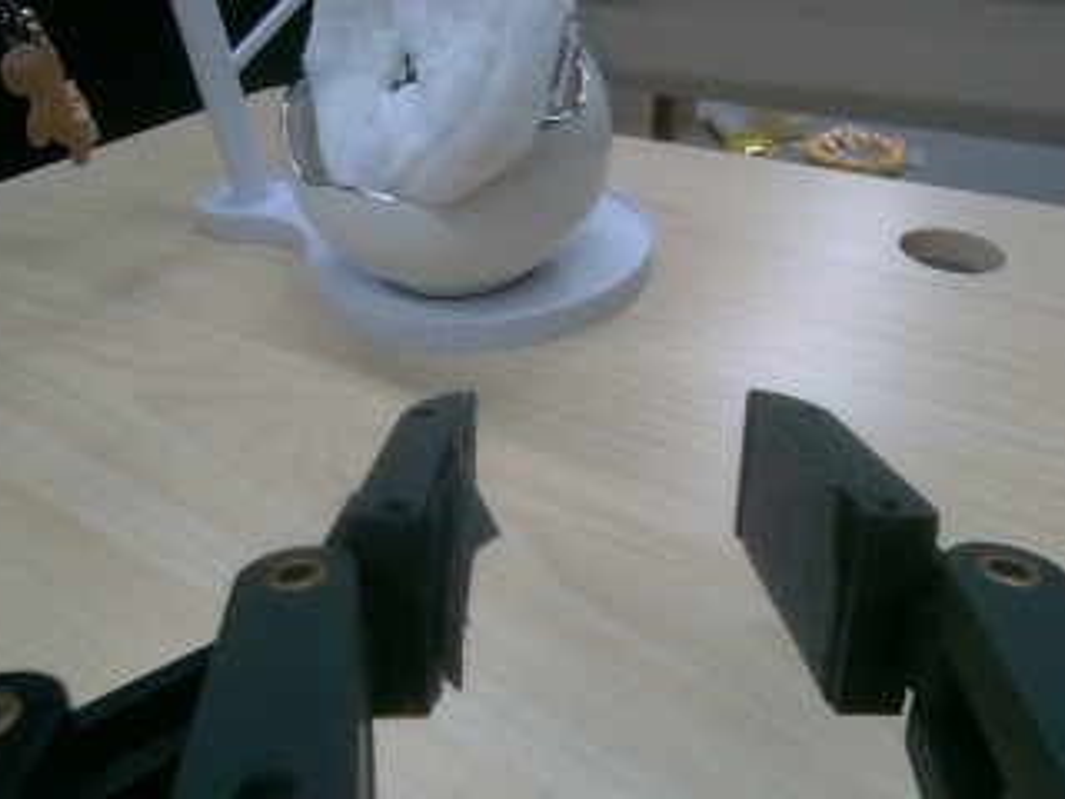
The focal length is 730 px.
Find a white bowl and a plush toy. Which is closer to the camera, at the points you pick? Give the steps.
White bowl: at (460, 248), depth ≈ 27.2 cm
Plush toy: at (34, 74), depth ≈ 32.7 cm
Comparison: 27.2 < 32.7
Answer: white bowl
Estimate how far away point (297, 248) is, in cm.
38.0
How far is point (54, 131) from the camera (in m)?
0.345
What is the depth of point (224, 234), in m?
0.392
